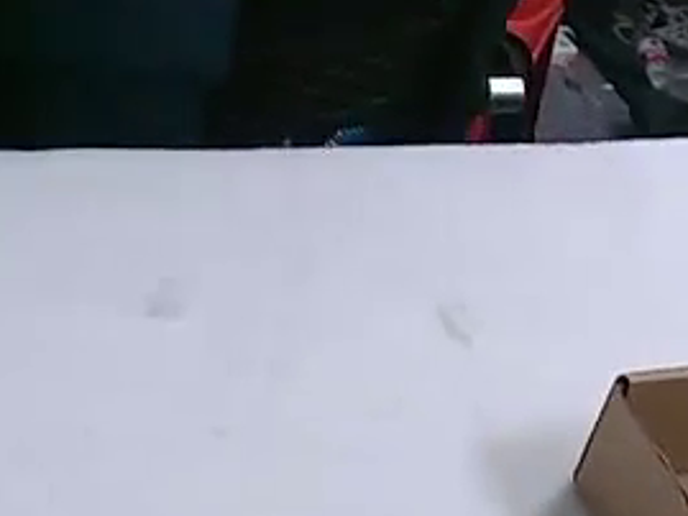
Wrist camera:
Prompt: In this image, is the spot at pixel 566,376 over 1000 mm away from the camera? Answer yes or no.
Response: no

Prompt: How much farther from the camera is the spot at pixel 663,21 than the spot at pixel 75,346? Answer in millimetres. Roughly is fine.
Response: around 2414 mm

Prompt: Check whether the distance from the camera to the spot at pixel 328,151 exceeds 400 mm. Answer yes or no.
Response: yes

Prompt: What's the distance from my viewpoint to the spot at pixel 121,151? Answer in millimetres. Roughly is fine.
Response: around 530 mm

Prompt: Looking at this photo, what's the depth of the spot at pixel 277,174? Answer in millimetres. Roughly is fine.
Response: around 534 mm

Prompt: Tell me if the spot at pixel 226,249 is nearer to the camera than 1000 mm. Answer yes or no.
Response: yes

